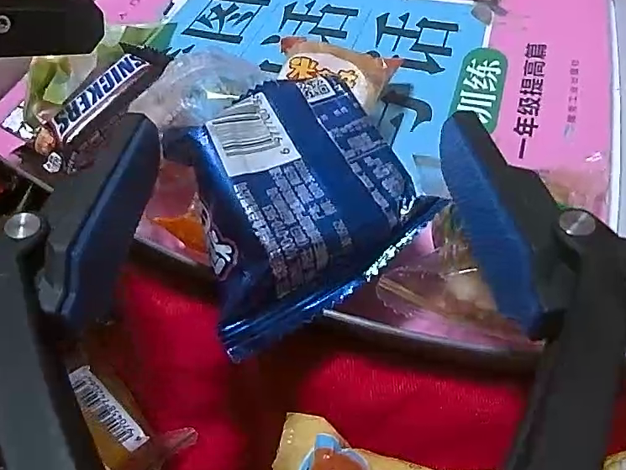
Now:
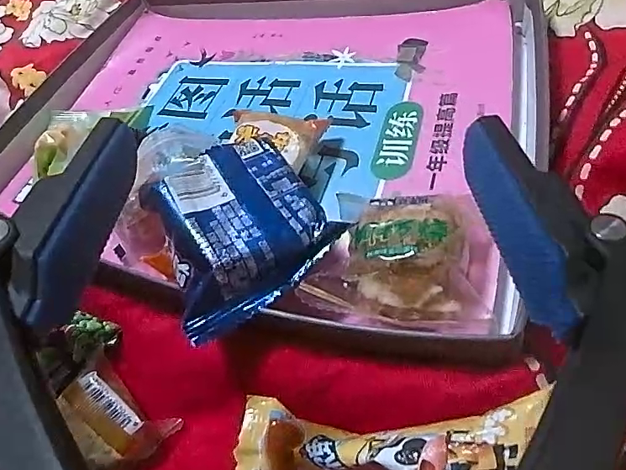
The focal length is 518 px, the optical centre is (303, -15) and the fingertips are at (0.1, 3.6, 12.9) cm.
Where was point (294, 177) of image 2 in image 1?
[375, 133]
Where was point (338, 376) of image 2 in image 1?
[412, 396]
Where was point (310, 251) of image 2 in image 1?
[394, 236]
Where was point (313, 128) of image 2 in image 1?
[385, 68]
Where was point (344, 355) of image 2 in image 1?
[422, 370]
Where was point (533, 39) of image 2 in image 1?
out of view
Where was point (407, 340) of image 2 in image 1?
[506, 358]
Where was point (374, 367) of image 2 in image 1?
[462, 389]
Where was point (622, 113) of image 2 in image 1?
out of view
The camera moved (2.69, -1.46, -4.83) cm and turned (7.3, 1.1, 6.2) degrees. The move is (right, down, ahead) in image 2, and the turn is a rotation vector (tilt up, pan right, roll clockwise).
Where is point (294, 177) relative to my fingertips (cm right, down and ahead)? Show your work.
Match in image 1: (375, 133)
Lens distortion: small
With the camera's turn undone = (375, 133) rotated by (-7.3, -1.1, -6.2) degrees = (388, 198)
Parallax in x = 388 − 294 = 94 px
Pixels from centre = 388 − 303 = 85 px
Depth = (focal length × move right − pixels from centre × move ahead) / parallax = (518 × 2.69 − 85 × (-4.83)) / 94 = (1393.42 − (-410.55)) / 94 = 1803.97 / 94 = 19.2 cm
Right of the camera ≈ -0.3 cm
Down from the camera ≈ 7.4 cm
Offset = (right, down, depth) − fingertips = (-0.3, 7.4, 19.2) − (0.1, 3.6, 12.9) = (-0.4, 3.8, 6.3) cm
If I closed now, would that point be between the fingertips? no
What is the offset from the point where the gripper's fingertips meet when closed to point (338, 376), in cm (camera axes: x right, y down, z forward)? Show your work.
Match in image 1: (412, 396)
Lens distortion: too large to triangulate
Estimated depth ≈ 13.5 cm
Right of the camera ≈ 1.2 cm
Down from the camera ≈ 12.9 cm
Offset = (right, down, depth) − fingertips = (1.2, 12.9, 13.5) − (0.1, 3.6, 12.9) = (1.1, 9.3, 0.6) cm
If I closed now, would that point be between the fingertips? no
